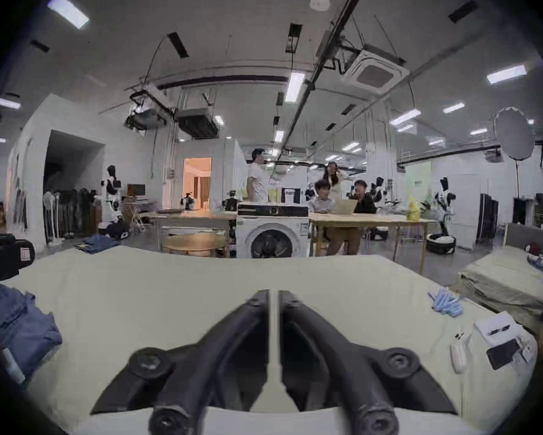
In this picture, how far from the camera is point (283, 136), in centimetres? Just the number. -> 746.8
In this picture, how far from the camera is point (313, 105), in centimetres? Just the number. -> 655.4
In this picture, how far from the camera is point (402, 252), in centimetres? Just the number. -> 272.9
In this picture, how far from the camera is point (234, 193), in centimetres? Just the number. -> 282.0
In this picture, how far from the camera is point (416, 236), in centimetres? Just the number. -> 358.6
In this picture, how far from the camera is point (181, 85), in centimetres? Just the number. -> 308.6
